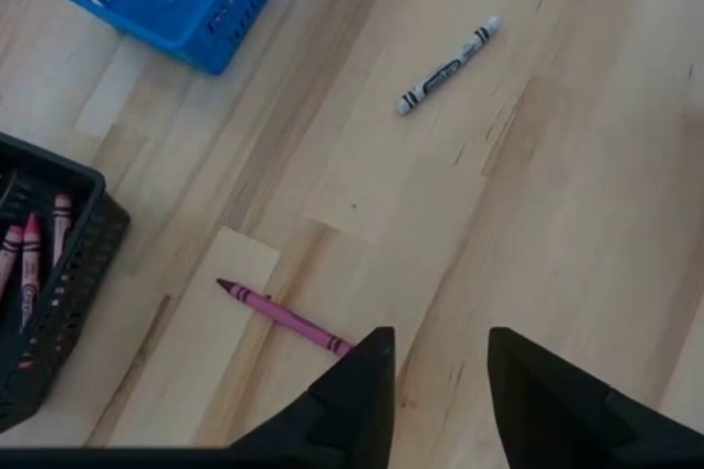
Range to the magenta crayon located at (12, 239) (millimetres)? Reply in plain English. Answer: Its depth is about 292 mm.
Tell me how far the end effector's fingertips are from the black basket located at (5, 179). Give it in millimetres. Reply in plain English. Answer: The gap is 328 mm.
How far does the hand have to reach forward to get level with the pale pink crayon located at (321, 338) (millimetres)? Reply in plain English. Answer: About 152 mm, forward only.
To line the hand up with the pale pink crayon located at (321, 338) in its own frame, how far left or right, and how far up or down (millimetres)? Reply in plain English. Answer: The sideways and vertical offset from the gripper's axis to the pale pink crayon located at (321, 338) is 58 mm left and 77 mm down.
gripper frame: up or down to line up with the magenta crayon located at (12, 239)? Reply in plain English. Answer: In the tool frame, the vertical direction toward the magenta crayon located at (12, 239) is down.
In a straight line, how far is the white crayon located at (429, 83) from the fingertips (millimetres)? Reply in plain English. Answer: My estimate: 228 mm.
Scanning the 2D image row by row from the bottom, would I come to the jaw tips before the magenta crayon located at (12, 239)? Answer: Yes.
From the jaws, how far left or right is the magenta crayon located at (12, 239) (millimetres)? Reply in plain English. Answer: Something like 246 mm left.
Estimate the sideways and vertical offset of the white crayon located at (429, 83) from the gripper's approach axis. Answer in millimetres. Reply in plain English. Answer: The sideways and vertical offset from the gripper's axis to the white crayon located at (429, 83) is 4 mm right and 59 mm up.
